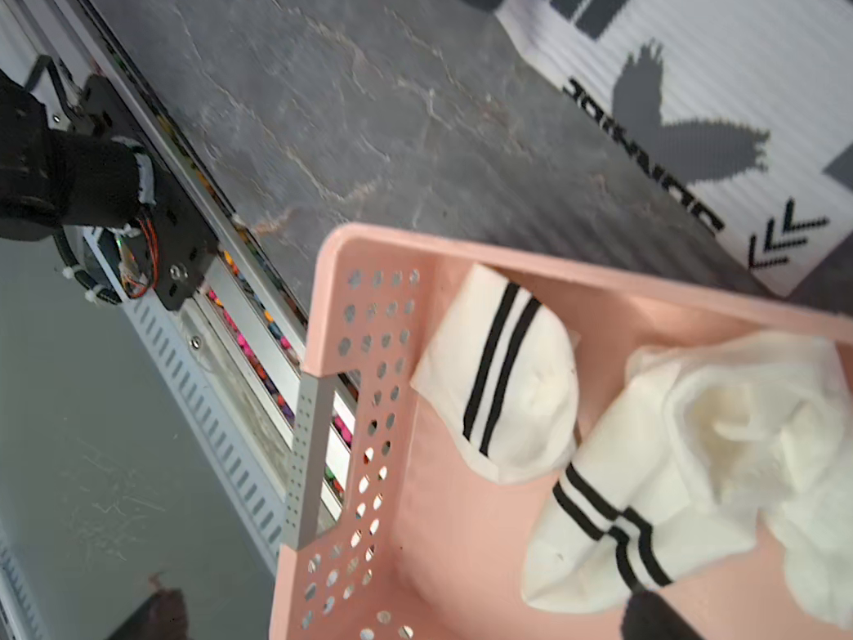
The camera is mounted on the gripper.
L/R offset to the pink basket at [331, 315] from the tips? 0.030 m left
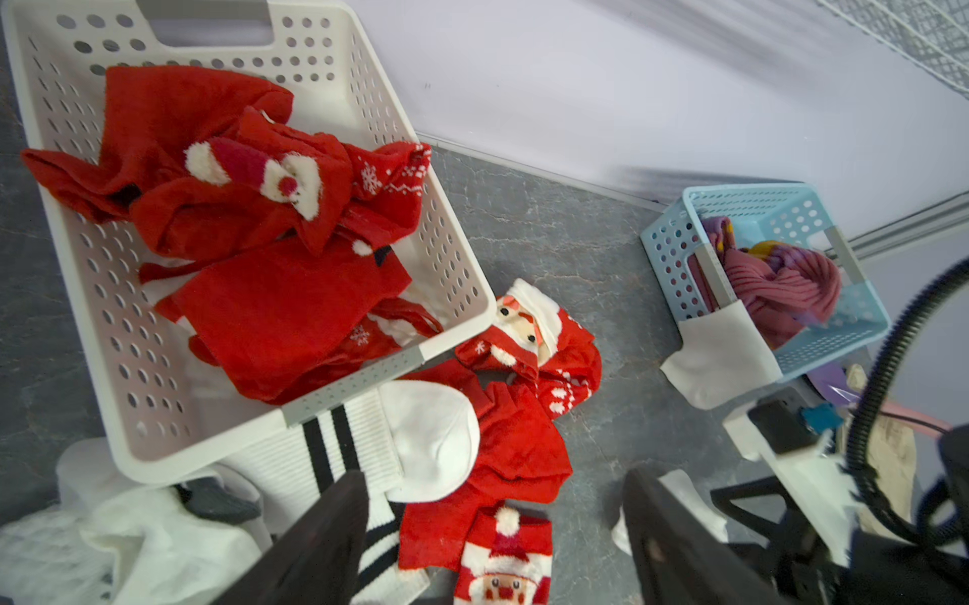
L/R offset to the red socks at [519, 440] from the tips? 0.024 m right
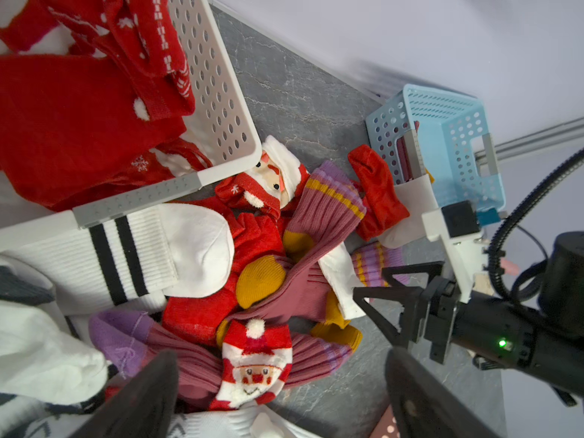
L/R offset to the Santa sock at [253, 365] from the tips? 0.022 m left
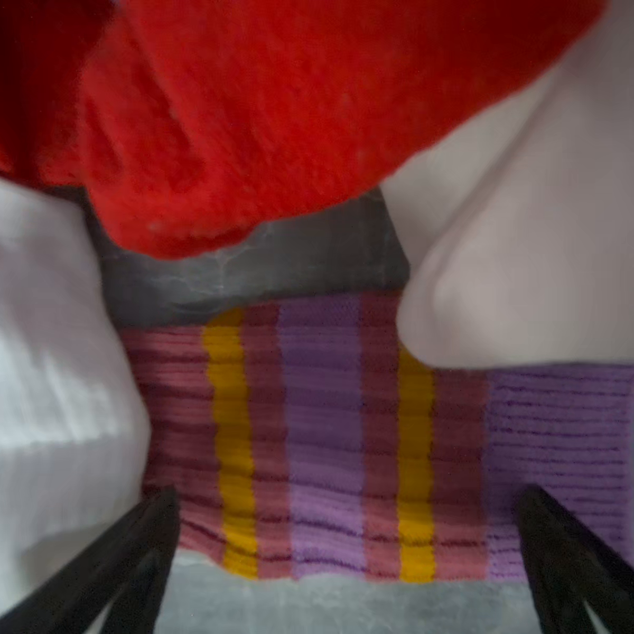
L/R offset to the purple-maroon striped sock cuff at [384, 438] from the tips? 0.010 m right
